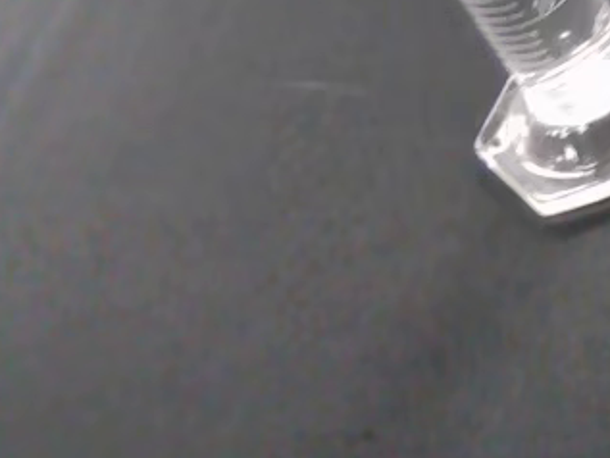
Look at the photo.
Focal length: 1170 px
Next: pixel (x=76, y=256) or pixel (x=522, y=449), which is closer to the camera?
Options: pixel (x=76, y=256) | pixel (x=522, y=449)

pixel (x=522, y=449)

What's the depth to pixel (x=64, y=241)?
Options: 14.9 inches | 22.0 inches | 6.8 inches | 10.0 inches

14.9 inches

Estimate the camera's range to pixel (x=609, y=320).
Options: 13.2 inches | 6.6 inches | 9.3 inches

9.3 inches

